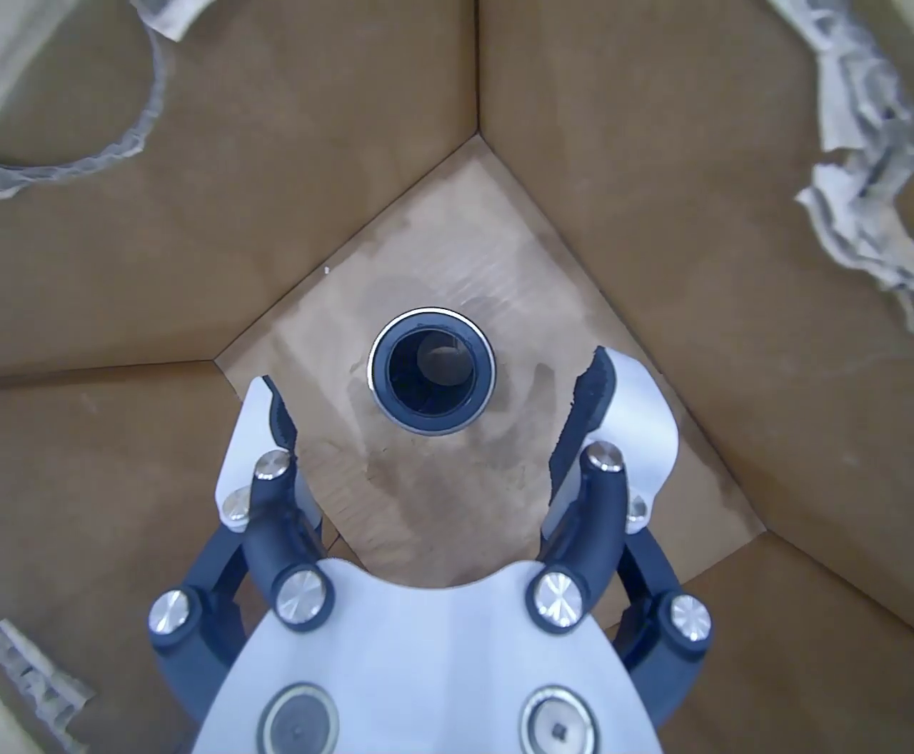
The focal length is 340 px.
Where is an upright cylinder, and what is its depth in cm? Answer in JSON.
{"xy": [430, 421], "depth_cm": 13.6}
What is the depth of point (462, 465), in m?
0.207
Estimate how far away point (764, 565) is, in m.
0.169
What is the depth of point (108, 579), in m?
0.106
